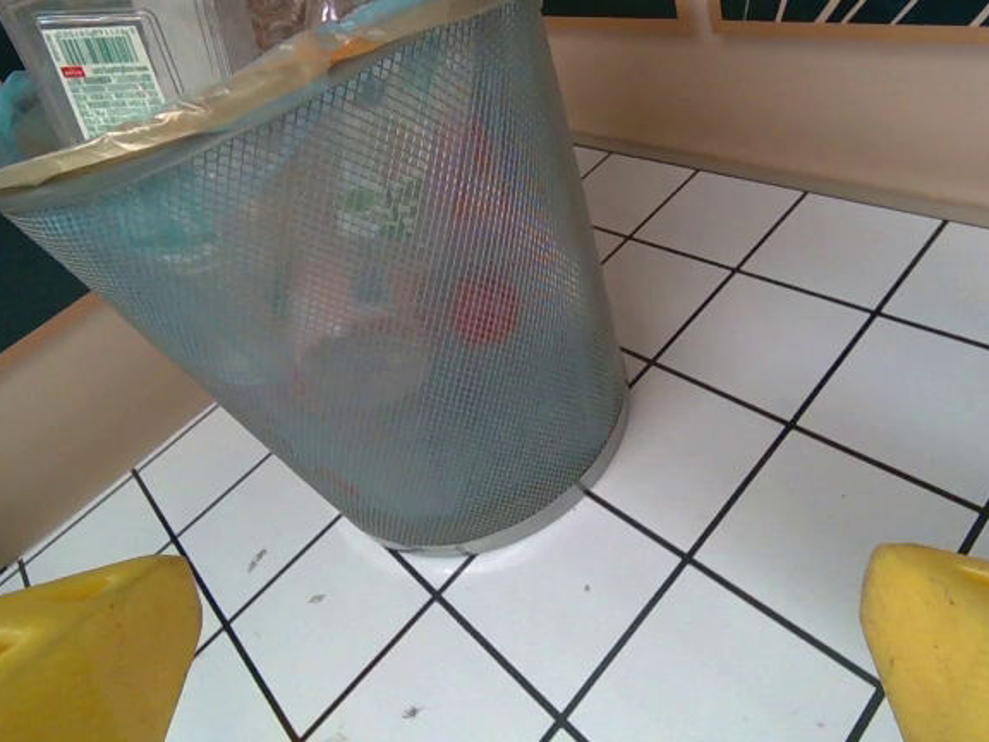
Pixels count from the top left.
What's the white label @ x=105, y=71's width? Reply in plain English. 2.6 cm, roughly.
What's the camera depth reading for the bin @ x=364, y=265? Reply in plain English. The bin @ x=364, y=265 sits about 24.5 cm away.
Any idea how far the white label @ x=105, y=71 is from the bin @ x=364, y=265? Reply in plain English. Somewhere around 9.7 cm.
